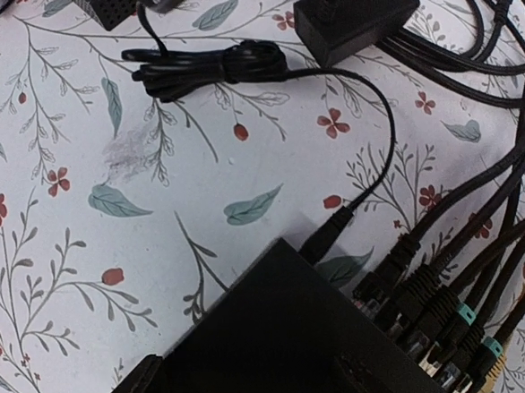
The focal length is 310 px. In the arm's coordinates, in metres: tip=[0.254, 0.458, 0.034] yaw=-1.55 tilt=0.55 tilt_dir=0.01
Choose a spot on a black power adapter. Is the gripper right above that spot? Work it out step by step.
Black power adapter: at (336, 29)
Where the gripper would land: (249, 367)
Error right in the image ≈ 0.037 m
Error up in the image ≈ 0.121 m
Image right, in the arm's axes = (cos(yaw), sin(yaw)) = (cos(-1.55), sin(-1.55)) = (0.021, -1.000)
Image up, in the arm's axes = (-sin(yaw), cos(yaw)) = (1.000, 0.021)
Move = error right * image right + error up * image up = 0.037 * (0.021, -1.000) + 0.121 * (1.000, 0.021) = (0.122, -0.034) m
New position = tip + move = (0.254, 0.458) + (0.122, -0.034) = (0.376, 0.424) m
Length of the move = sqrt(0.122^2 + (-0.034)^2) = 0.127 m
Lined up (within 0.02 m)? 0.127 >= 0.02, so no
